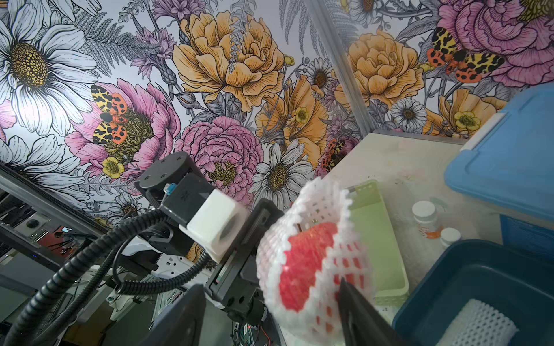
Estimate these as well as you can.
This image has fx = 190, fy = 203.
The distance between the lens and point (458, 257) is 36.6 cm.
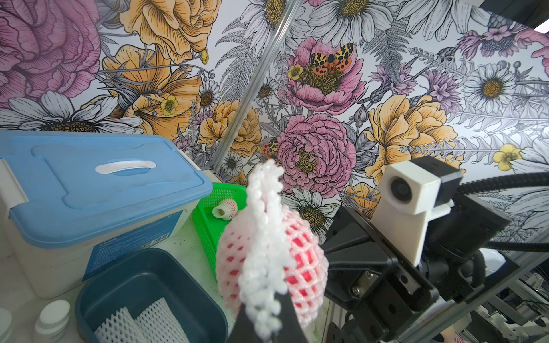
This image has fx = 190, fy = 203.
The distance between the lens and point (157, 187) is 40.4 cm.
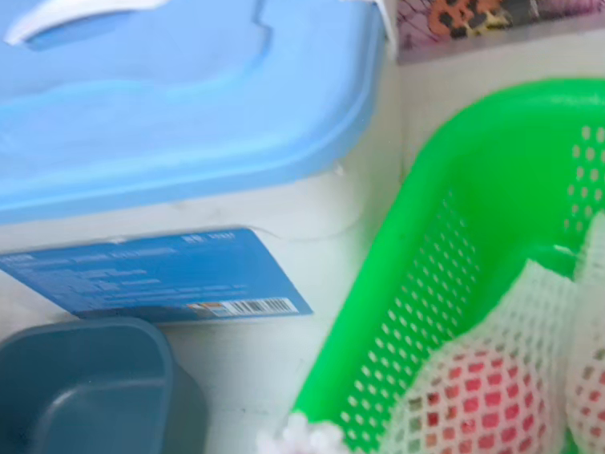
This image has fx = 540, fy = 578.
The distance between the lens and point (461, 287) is 30.8 cm.
